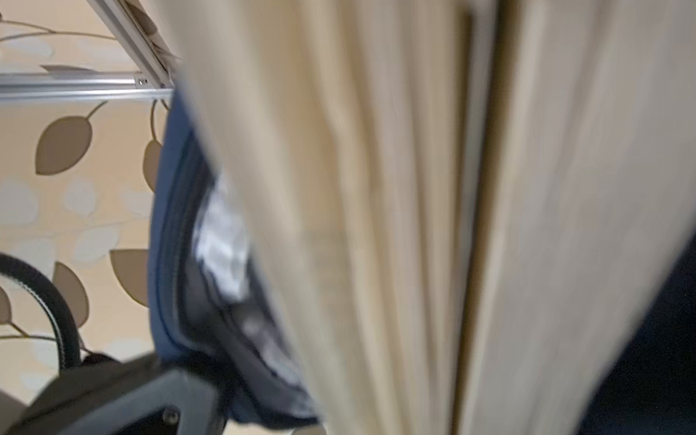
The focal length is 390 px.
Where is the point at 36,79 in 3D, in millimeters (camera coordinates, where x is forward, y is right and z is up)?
(827, -511, 211)

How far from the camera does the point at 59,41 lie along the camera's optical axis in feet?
2.473

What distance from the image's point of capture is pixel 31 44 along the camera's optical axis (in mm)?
753

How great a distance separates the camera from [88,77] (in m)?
0.842

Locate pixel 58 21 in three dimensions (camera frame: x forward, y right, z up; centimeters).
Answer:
(71.5, -40.9, 26.1)

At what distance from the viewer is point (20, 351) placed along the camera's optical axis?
779mm

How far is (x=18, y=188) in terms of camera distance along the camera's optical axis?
824mm

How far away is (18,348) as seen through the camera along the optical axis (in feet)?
2.559

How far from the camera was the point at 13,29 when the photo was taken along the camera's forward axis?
721 mm

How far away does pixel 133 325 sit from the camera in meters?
0.802

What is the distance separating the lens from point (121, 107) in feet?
2.823

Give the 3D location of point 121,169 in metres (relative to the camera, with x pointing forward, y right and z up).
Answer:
(0.844, -0.400, 0.075)
